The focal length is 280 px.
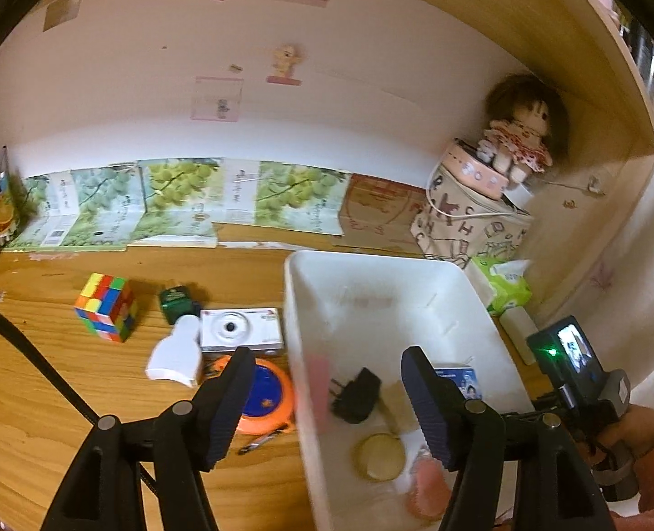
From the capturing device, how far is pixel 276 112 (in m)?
0.38

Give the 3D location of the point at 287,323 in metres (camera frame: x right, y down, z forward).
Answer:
(-0.043, 0.064, 0.301)

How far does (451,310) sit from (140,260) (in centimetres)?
46.4

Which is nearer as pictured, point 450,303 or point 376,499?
point 376,499

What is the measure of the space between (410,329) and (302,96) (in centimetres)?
37.9

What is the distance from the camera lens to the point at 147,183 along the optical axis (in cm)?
39.6

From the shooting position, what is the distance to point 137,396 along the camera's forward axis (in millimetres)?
218

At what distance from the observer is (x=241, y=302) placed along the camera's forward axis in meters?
0.34

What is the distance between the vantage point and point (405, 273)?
14.73 inches

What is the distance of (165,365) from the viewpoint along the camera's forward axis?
23.4cm

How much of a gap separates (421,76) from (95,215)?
62.4 centimetres

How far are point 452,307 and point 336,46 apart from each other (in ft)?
1.38

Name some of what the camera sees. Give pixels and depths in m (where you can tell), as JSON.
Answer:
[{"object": "black charger", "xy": [356, 397], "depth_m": 0.264}, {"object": "pen", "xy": [250, 447], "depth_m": 0.219}, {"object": "table", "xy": [30, 385]}, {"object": "green small box", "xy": [178, 300], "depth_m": 0.279}, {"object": "white bottle", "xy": [178, 356], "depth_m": 0.247}, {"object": "colour cube", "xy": [106, 313], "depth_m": 0.220}]

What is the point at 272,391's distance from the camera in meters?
0.24

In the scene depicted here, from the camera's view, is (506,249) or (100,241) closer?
(100,241)

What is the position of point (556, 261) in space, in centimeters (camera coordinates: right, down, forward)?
(43.8, -1.5, 40.4)

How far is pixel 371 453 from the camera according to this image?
0.23 metres

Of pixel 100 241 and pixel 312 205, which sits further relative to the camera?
pixel 312 205
